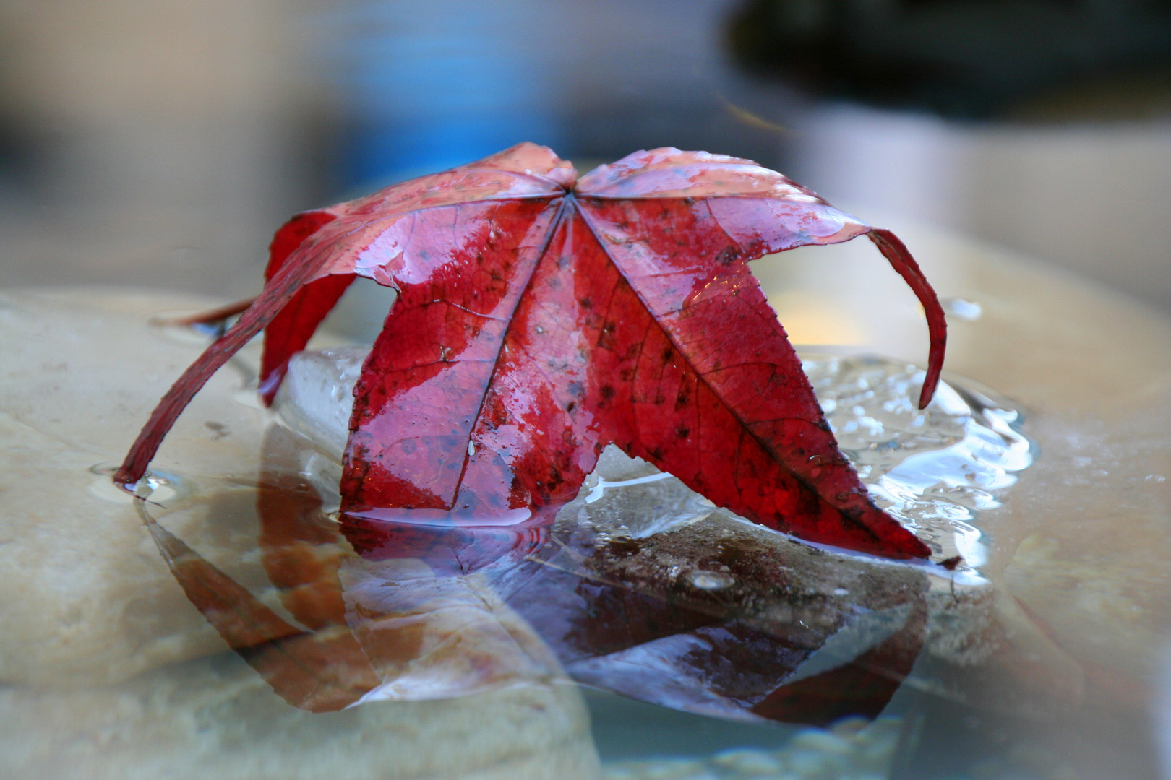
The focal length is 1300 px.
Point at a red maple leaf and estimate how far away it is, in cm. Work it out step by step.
Pixel: (572, 341)
Opposite edges: (209, 347), (940, 359)
Apparent span = sqrt((940 - 209)^2 + (359 - 347)^2) = 731 px
Physical span ≈ 8.0 cm
Distance = focal length * physical span / apparent span = 1300 * 8.0 / 731 = 14.2 cm
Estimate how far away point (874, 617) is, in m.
0.133
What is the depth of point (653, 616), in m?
0.133
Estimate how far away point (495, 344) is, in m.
0.142
